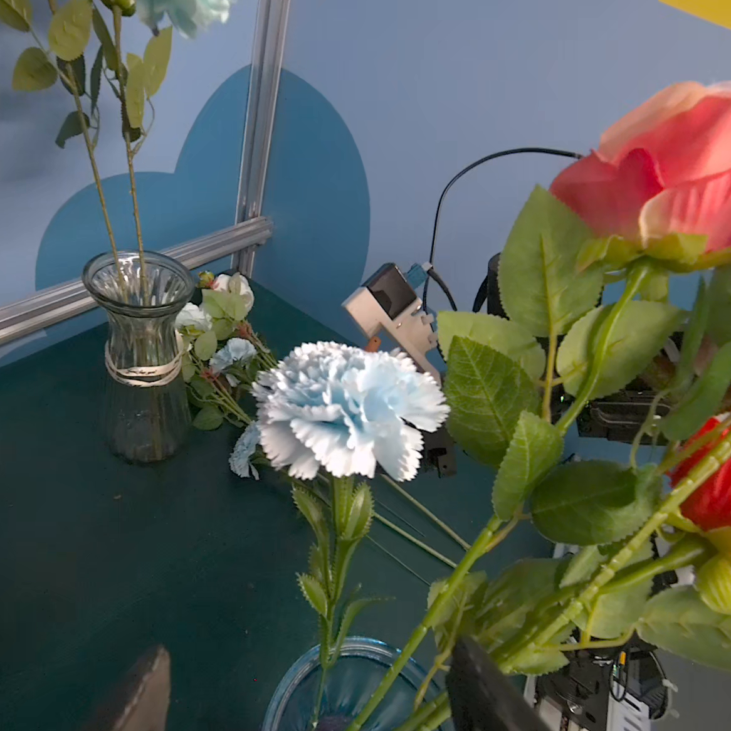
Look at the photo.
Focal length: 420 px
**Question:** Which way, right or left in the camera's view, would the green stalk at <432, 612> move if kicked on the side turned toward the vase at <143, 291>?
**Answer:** right

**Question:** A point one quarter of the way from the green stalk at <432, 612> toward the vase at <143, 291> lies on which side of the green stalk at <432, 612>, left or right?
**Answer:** left

